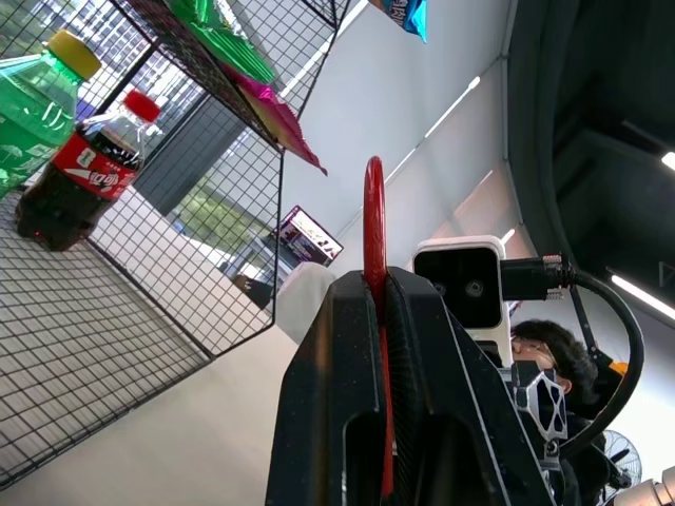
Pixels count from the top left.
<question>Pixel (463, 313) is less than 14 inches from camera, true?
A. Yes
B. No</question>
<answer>A.</answer>
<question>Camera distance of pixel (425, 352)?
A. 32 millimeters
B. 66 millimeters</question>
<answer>B.</answer>
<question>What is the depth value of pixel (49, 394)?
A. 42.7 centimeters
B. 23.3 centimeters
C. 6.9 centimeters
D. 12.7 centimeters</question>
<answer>B.</answer>
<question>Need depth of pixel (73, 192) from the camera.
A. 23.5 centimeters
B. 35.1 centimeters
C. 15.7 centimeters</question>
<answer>B.</answer>
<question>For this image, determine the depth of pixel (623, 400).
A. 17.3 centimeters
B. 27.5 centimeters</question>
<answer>A.</answer>
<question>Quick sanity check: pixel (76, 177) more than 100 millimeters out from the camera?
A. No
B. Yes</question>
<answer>B.</answer>
